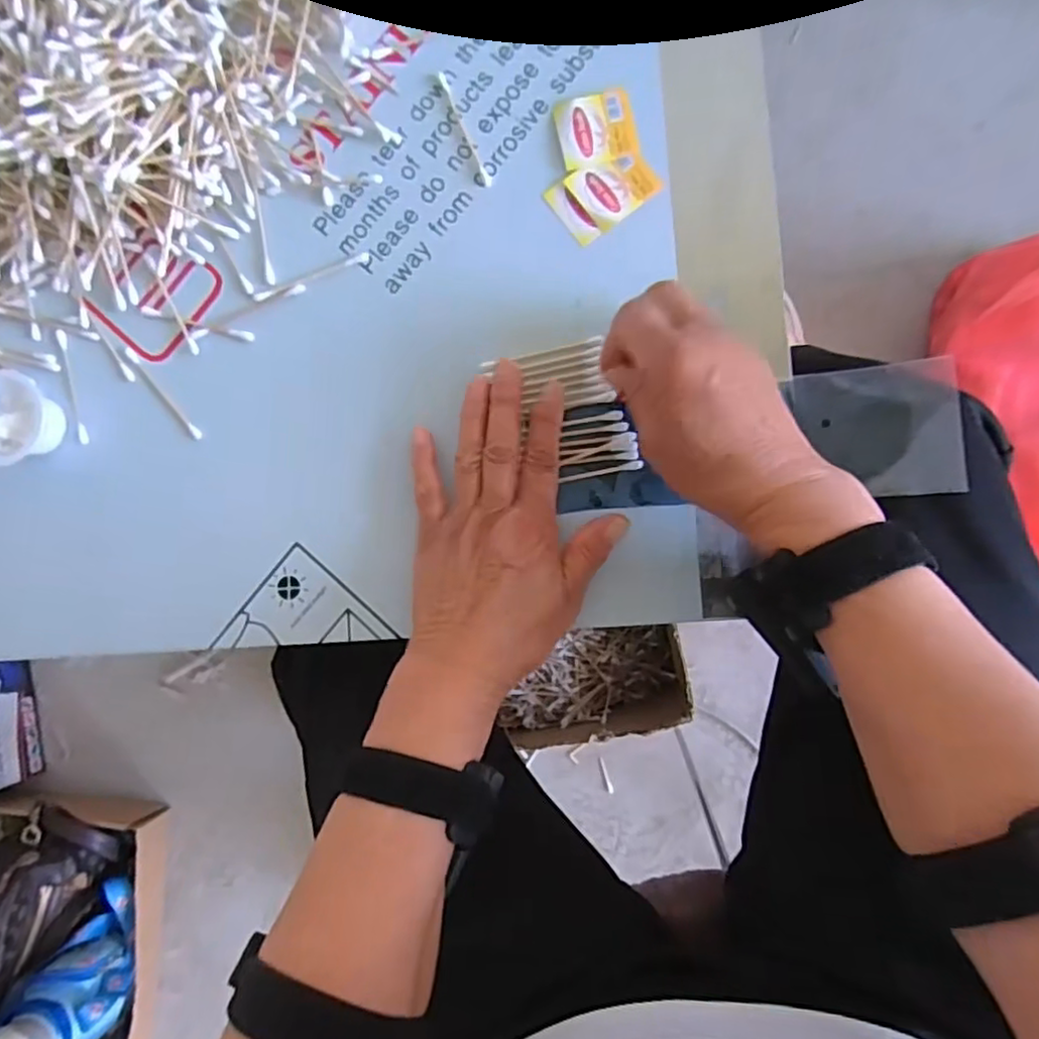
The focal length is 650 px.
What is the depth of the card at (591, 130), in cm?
37.0
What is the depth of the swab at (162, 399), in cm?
39.5
